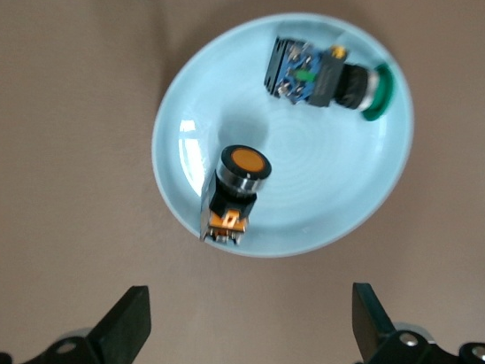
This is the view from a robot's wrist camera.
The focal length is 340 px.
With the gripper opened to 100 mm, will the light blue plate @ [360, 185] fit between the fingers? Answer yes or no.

No

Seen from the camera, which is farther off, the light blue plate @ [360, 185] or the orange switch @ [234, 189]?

The light blue plate, I'd say.

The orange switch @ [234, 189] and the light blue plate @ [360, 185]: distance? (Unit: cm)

Straight line: 11.9 cm.

